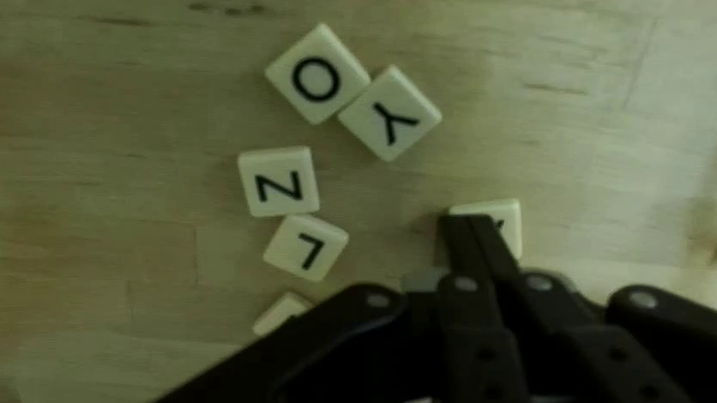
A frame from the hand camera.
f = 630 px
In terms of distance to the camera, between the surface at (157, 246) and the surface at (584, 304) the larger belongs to the surface at (157, 246).
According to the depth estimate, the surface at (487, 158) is 16.4 centimetres from the camera.
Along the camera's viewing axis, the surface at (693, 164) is 16.5 centimetres out.
